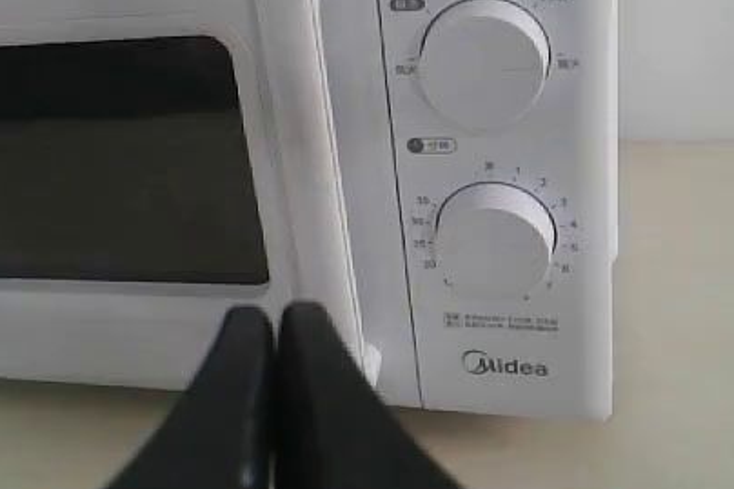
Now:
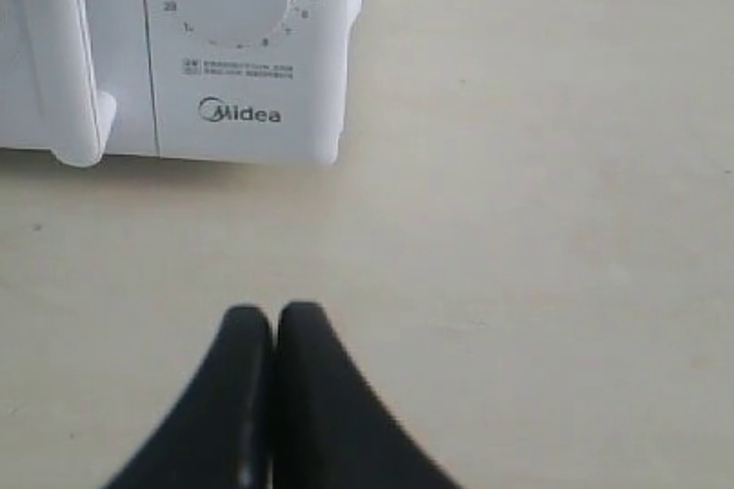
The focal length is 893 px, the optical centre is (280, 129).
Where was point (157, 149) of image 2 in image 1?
[421, 401]
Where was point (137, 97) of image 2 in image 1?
[400, 349]
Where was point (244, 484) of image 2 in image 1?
on the gripper
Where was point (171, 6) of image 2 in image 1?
[431, 264]
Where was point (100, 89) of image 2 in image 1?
[366, 339]
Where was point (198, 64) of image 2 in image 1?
[459, 318]
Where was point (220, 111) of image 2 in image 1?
[484, 364]
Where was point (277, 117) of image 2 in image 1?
[543, 370]
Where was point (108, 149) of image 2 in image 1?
hidden
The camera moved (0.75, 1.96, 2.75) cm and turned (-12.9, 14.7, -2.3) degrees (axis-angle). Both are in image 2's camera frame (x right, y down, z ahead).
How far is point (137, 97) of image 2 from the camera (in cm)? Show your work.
In image 1: (400, 349)
Lens distortion: small
Corrected for the turn = (400, 349) rotated by (12.9, -14.7, 2.3) degrees = (164, 143)
Shift in y = 143 - 97 = 46 px
Pixels from centre = 143 - 129 = 14 px
Depth = (focal length * move down - pixels from centre * move ahead) / shift = (893 * 1.96 - 14 * 2.75) / 46 = (1750.28 - 38.5) / 46 = 1711.78 / 46 = 37.2 cm
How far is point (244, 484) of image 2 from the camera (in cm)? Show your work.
In image 1: it moves with the camera, so can't triangulate
Depth: about 7.6 cm
